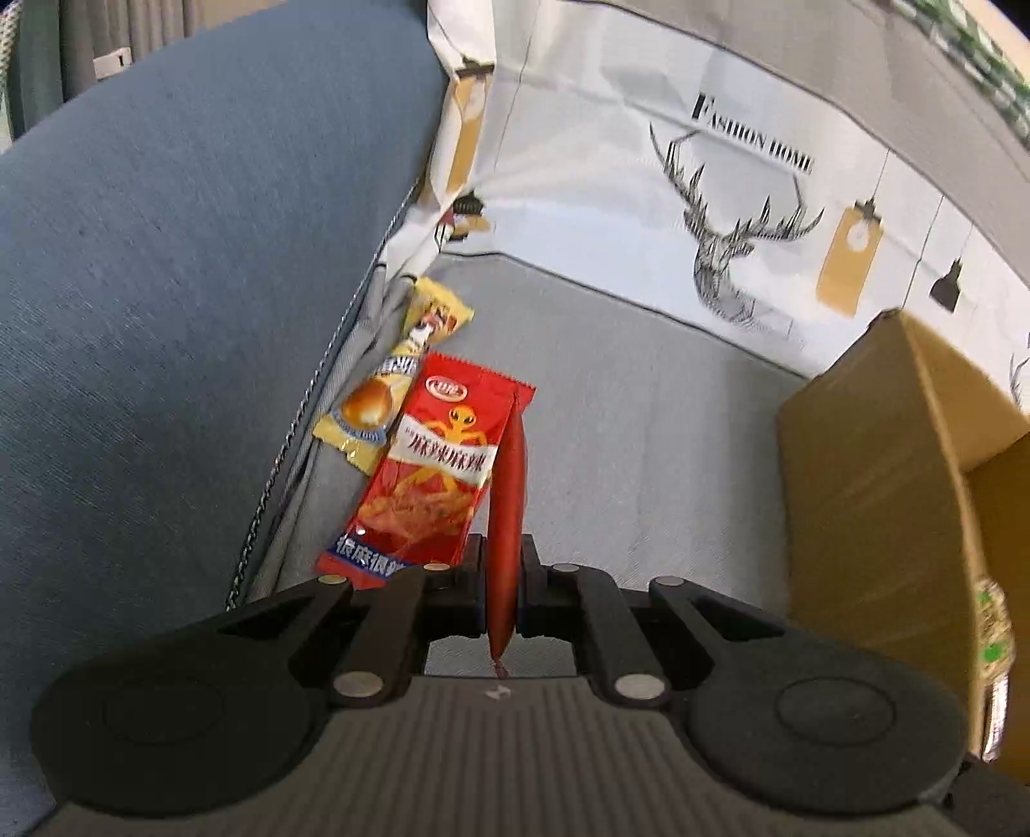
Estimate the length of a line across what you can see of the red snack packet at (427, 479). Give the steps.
True size ≈ 5.2 cm
Opposite edges: (384, 456), (476, 506)
Size in the image = √((476 - 384)² + (506 - 456)²) = 105 px
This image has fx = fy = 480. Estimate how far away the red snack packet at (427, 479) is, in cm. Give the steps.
Depth = focal length · true size / size in the image = 480 · 5.2 / 105 = 23.8 cm
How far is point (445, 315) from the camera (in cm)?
28.1
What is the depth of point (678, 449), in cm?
28.1
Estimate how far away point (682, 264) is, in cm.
38.6
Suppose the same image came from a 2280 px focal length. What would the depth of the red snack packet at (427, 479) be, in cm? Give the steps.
Depth = focal length · true size / size in the image = 2280 · 5.2 / 105 = 112.9 cm
